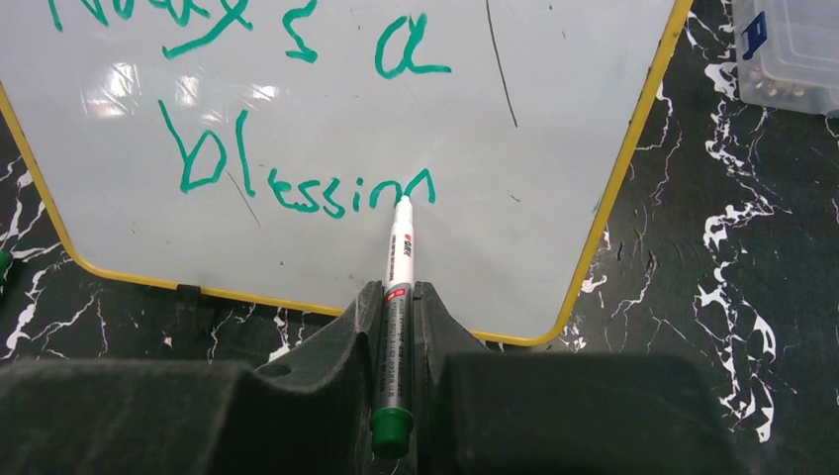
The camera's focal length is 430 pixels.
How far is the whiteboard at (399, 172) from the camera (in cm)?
21.6
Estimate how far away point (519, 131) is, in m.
0.179
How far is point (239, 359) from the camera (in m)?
0.267
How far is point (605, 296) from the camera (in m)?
0.285
